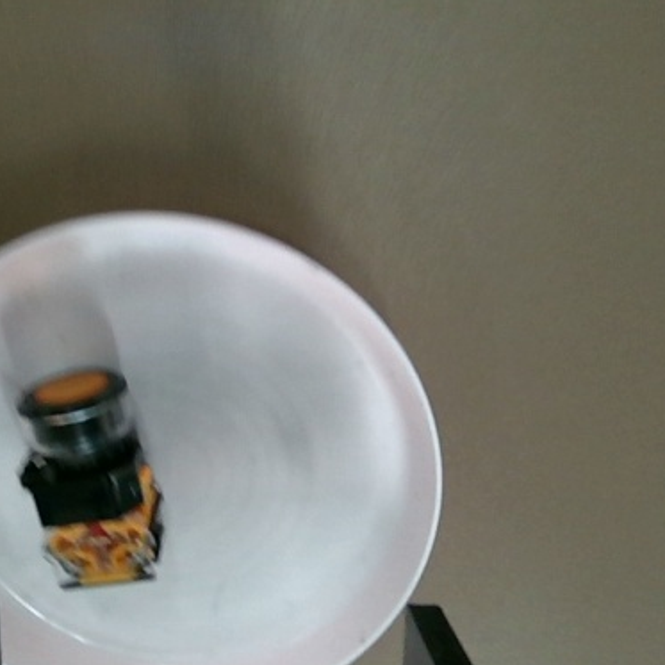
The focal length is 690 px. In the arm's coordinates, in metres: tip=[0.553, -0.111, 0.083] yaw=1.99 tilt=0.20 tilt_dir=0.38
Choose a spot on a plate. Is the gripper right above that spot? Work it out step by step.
Plate: at (286, 459)
Spot straight below the gripper: (221, 470)
Offset right in the image ≈ 0.022 m
Offset up in the image ≈ 0.005 m
Image right, in the arm's axes = (cos(yaw), sin(yaw)) = (cos(1.99), sin(1.99)) = (-0.407, 0.913)
Image up, in the arm's axes = (-sin(yaw), cos(yaw)) = (-0.913, -0.407)
Move = offset right × image right + offset up × image up = 0.022 × (-0.407, 0.913) + 0.005 × (-0.913, -0.407) = (-0.014, 0.018) m
Goal = tip + move = (0.553, -0.111) + (-0.014, 0.018) = (0.539, -0.093) m
Distance to move = √((-0.014)² + 0.018²) = 0.023 m
Lined up (within 0.02 m)? 0.023 ≥ 0.02, so no
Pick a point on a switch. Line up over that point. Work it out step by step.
Switch: at (88, 473)
Spot straight below the gripper: (221, 470)
Offset right in the image ≈ -0.039 m
Offset up in the image ≈ 0.014 m
Image right, in the arm's axes = (cos(yaw), sin(yaw)) = (cos(1.99), sin(1.99)) = (-0.407, 0.913)
Image up, in the arm's axes = (-sin(yaw), cos(yaw)) = (-0.913, -0.407)
Move = offset right × image right + offset up × image up = -0.039 × (-0.407, 0.913) + 0.014 × (-0.913, -0.407) = (0.003, -0.041) m
Goal = tip + move = (0.553, -0.111) + (0.003, -0.041) = (0.556, -0.152) m
Distance to move = √(0.003² + (-0.041)²) = 0.041 m
Lined up before moving (within 0.02 m)? 0.041 ≥ 0.02, so no
